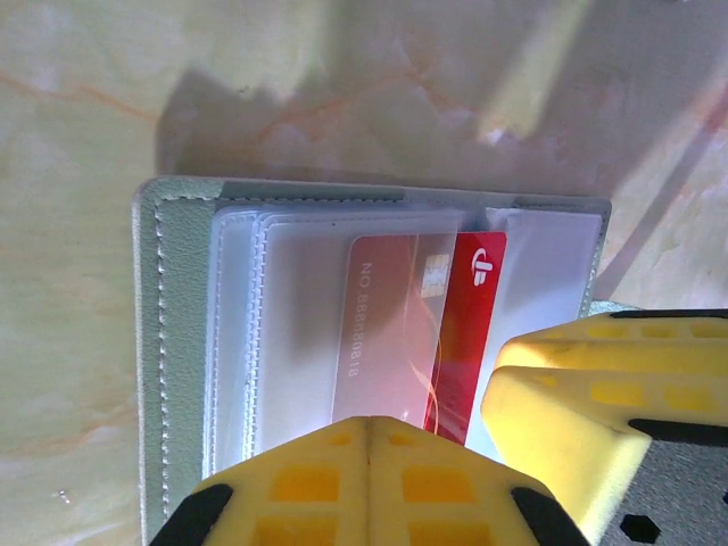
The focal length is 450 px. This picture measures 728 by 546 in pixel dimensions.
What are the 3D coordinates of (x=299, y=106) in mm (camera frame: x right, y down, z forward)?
(-13, -33, 87)

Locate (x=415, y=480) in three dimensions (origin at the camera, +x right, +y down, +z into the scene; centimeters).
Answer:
(0.8, 3.2, 6.8)

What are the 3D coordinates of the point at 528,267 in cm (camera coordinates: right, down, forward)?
(5.3, -0.2, 14.4)

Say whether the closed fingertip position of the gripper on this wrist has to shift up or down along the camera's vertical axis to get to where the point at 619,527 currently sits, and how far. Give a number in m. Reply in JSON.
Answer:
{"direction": "down", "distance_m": 0.017}

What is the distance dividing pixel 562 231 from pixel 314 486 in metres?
0.120

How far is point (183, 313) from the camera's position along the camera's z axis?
3.22 inches

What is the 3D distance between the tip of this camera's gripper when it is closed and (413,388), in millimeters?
29

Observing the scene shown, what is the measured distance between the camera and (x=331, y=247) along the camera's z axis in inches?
3.62

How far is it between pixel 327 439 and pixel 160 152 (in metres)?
0.057

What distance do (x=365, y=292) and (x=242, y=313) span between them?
0.028 m

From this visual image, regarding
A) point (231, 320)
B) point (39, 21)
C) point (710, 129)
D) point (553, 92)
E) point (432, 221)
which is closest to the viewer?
point (39, 21)

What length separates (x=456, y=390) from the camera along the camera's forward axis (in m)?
0.130

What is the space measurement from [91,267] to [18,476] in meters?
0.039

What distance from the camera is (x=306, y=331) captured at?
94mm

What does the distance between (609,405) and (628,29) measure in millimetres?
129

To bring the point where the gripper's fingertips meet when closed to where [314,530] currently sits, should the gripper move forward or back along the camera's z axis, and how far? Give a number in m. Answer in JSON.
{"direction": "back", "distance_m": 0.038}

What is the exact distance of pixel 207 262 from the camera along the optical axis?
8.0 cm

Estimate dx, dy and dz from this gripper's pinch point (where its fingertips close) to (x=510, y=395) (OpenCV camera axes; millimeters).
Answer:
(33, -1, 9)

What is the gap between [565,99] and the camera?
5.43 inches

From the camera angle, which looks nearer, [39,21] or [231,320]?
[39,21]

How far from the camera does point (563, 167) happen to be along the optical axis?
0.147 metres

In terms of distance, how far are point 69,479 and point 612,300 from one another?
0.206 m

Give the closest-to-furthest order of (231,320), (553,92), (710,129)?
(231,320) < (553,92) < (710,129)

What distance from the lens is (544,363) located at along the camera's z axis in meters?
0.120

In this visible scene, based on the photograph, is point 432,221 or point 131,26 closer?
point 131,26

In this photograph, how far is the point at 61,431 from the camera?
7.9 centimetres
